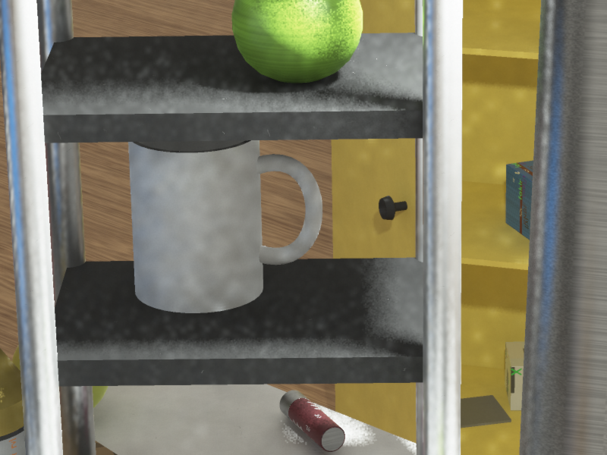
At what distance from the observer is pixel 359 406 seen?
2.936 m

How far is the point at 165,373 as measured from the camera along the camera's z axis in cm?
132.2

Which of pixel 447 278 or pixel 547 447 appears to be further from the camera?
pixel 447 278

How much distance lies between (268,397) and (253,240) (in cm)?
28.5

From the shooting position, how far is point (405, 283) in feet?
4.651

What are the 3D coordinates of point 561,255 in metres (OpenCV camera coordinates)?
(0.114, 0.013, 1.057)

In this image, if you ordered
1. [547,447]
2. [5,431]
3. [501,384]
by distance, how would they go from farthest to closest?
[501,384]
[5,431]
[547,447]

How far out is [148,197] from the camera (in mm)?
1367

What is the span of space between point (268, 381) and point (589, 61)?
0.354m

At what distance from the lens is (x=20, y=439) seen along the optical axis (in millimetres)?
1378

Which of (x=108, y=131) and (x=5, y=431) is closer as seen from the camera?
(x=108, y=131)

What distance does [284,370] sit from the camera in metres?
1.320

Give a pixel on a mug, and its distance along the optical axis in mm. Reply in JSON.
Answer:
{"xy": [208, 222], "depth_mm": 1363}

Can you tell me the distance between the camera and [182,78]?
1.330m

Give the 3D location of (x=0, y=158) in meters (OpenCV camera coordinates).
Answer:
(-0.523, -0.119, 4.151)

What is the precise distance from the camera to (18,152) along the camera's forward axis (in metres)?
1.268

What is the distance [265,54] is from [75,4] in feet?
12.710

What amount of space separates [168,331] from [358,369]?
0.114m
